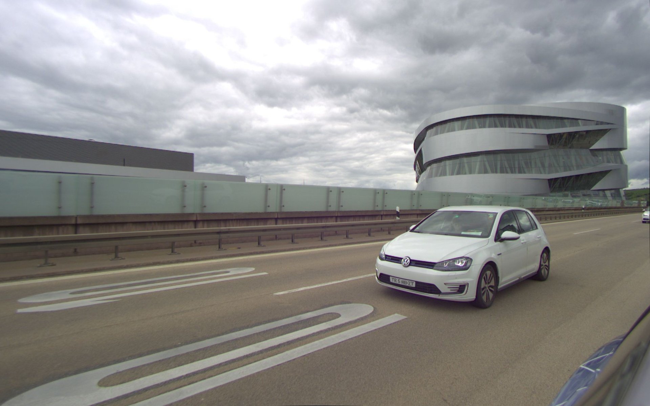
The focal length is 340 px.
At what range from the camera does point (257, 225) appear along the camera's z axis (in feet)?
33.9

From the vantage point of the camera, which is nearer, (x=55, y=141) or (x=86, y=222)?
(x=86, y=222)

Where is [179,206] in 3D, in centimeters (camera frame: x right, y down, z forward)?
(-427, 21, 1020)

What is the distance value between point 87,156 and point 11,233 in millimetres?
63433

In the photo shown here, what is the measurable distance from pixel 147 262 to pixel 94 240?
1.23 m

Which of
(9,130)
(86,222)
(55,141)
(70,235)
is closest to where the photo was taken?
(70,235)

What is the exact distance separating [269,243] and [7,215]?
6516 mm

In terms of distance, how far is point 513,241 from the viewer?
5.45m

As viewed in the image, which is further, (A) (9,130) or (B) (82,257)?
(A) (9,130)

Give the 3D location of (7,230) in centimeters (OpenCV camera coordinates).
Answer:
(-716, 69, 769)

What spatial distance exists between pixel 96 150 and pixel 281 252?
65.6 metres

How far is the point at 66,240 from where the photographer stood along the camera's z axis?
735cm

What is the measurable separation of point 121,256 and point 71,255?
4.30ft

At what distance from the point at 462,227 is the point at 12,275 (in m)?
8.81

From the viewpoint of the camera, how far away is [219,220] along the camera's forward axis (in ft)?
35.8

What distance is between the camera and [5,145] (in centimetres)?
5235

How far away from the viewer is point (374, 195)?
15.9 m

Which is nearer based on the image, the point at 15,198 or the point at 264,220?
the point at 15,198

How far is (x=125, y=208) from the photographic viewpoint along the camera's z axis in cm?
926

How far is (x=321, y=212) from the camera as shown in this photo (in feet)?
44.5

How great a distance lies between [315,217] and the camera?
13516mm

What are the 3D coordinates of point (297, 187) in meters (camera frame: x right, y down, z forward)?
(-0.90, -0.44, 12.90)

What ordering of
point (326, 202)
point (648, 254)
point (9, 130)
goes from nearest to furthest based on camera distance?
point (648, 254)
point (326, 202)
point (9, 130)
